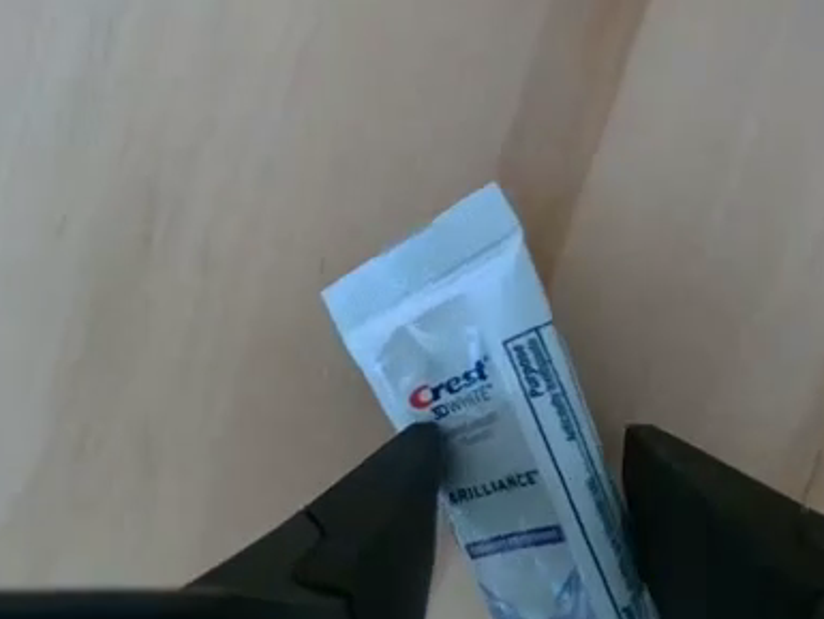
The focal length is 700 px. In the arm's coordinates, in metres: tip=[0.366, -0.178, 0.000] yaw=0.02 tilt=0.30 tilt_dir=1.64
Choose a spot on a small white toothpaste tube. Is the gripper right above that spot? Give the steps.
Small white toothpaste tube: pixel (439, 311)
Where the gripper would land: (536, 461)
Error right in the picture ≈ -0.015 m
Error up in the picture ≈ 0.024 m
Picture right, in the arm's axes = (cos(yaw), sin(yaw)) = (cos(0.02), sin(0.02)) = (1.000, 0.020)
Picture up, in the arm's axes = (-sin(yaw), cos(yaw)) = (-0.020, 1.000)
Move = error right × picture right + error up × picture up = -0.015 × (1.000, 0.020) + 0.024 × (-0.020, 1.000) = (-0.015, 0.024) m
Target = tip + move = (0.366, -0.178) + (-0.015, 0.024) = (0.351, -0.154) m
Distance to move = √((-0.015)² + 0.024²) = 0.028 m
Lined up (within 0.02 m)? 0.028 ≥ 0.02, so no
